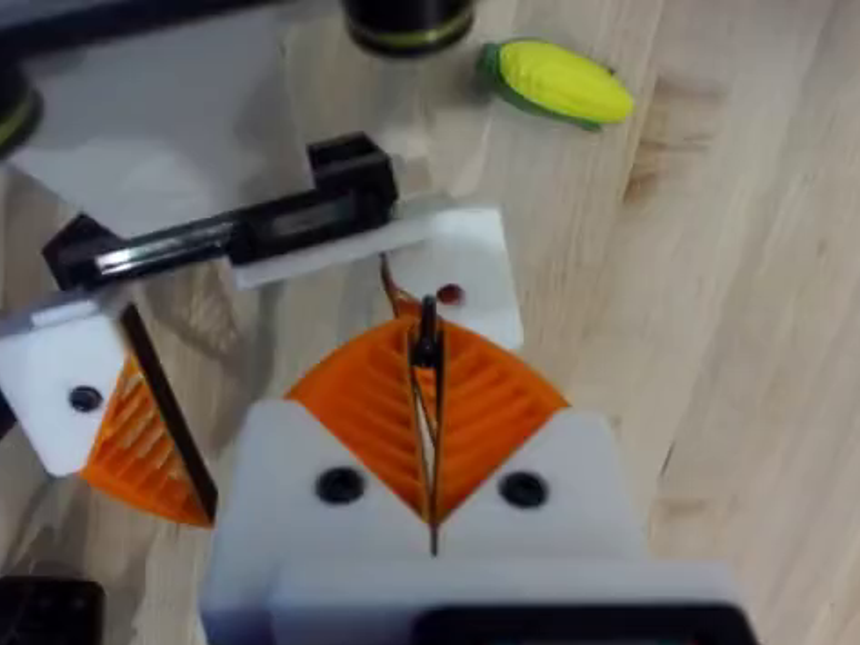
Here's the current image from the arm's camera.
The real width of the vegetable is roughly 4 cm.
The maximum extent of the vegetable is roughly 9 cm.
Judging by eye, the vegetable is 35 cm from the camera.
